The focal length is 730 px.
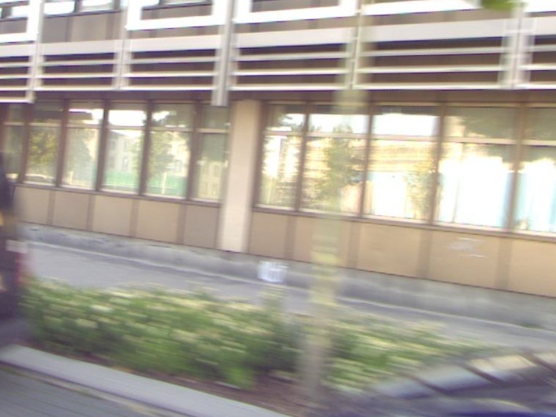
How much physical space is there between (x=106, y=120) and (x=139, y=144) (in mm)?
968

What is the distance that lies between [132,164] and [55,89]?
7.84ft

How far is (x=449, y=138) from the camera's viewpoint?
531 inches

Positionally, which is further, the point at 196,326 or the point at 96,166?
the point at 96,166

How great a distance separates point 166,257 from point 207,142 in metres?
2.56

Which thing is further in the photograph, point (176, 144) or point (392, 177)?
point (392, 177)

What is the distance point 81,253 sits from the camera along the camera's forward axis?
52.4 ft

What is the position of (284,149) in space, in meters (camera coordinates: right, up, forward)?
(0.08, 1.26, 16.70)

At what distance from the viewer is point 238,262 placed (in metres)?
14.9

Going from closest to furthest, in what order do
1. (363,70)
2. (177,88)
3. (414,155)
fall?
1. (363,70)
2. (177,88)
3. (414,155)

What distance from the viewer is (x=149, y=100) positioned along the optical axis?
1599 centimetres

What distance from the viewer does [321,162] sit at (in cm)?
1865

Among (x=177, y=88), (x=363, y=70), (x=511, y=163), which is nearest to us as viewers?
(x=363, y=70)

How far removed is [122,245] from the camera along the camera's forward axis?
52.9 ft

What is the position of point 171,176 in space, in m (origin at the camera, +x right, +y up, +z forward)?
(-2.38, 0.69, 16.07)

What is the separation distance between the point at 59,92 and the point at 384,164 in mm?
8579

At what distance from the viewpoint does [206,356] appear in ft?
19.7

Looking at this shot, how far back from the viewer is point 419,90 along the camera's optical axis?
1248cm

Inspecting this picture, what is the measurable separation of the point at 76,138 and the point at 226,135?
421 cm

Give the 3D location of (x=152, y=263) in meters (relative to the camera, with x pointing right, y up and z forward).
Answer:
(-2.76, -1.15, 15.71)

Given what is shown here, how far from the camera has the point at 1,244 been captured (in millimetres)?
5077

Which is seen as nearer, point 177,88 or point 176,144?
point 177,88

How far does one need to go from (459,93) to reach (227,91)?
405 cm
